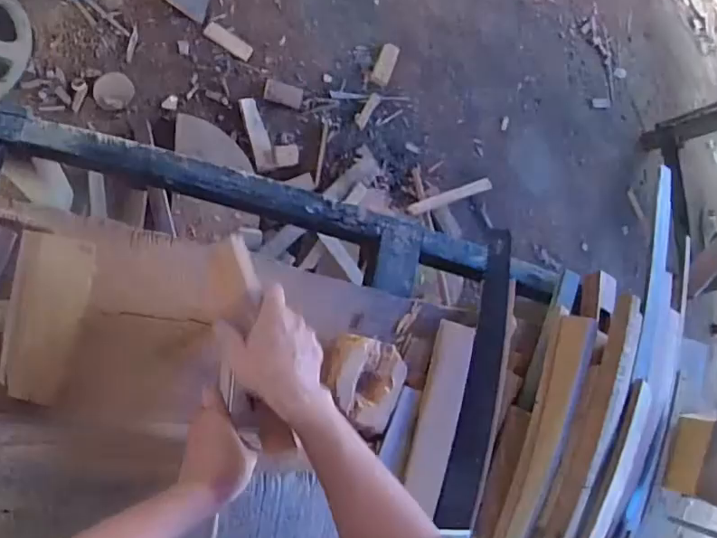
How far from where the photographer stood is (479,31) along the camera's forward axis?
1.702 m

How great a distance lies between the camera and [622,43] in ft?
6.847

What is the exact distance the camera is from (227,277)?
53.8cm

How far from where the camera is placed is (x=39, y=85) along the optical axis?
1.113m

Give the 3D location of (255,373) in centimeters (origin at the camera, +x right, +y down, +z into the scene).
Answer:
(-9.0, 9.3, 48.5)

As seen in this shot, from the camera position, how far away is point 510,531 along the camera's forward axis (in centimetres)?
69.4

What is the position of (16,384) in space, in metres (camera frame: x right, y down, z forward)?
(-0.359, 0.130, 0.508)

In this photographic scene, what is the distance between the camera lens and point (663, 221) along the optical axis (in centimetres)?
89.4

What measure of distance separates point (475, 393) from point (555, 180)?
4.074ft

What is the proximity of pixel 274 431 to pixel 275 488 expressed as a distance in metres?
0.066

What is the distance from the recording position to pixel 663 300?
0.901 meters

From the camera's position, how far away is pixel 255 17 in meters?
1.353

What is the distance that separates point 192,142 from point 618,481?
115.5 centimetres

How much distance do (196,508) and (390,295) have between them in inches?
15.01

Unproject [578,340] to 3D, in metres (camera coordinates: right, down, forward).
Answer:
(0.308, 0.093, 0.716)

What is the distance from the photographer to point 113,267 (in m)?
0.562
